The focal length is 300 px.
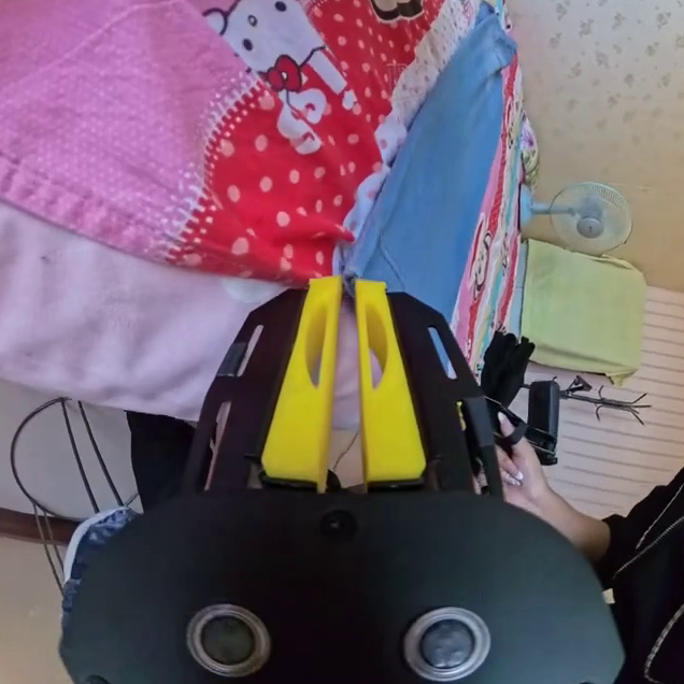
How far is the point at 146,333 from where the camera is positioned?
0.401ft

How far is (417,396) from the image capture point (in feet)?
0.265

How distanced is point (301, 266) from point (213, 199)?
0.070m

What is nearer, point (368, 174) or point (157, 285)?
point (157, 285)

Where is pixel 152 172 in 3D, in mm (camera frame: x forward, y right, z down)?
(87, -71, -58)

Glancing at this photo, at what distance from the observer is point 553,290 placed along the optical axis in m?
1.876

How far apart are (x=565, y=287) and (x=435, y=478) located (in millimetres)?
2429

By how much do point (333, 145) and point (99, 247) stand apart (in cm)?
15.0

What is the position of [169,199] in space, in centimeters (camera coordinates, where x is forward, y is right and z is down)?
(9.3, -6.5, -5.0)

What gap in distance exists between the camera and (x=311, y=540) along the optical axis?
0.050 m

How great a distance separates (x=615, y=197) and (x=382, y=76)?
1411 mm

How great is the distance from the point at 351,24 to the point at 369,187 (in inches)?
5.34

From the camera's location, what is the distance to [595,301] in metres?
1.746

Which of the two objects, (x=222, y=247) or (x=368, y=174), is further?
(x=368, y=174)

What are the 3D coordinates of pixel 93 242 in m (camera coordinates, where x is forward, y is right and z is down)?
(0.088, -0.095, -0.033)

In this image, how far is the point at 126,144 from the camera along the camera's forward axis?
0.076 metres

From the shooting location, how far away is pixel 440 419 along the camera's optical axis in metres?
0.075

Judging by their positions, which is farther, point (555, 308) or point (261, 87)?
point (555, 308)

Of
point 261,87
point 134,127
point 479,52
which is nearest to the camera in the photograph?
point 134,127

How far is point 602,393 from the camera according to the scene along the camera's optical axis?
1776 mm

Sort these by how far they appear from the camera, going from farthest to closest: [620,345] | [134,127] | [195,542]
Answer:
[620,345], [134,127], [195,542]

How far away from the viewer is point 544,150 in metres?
1.193

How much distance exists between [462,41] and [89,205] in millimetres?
554
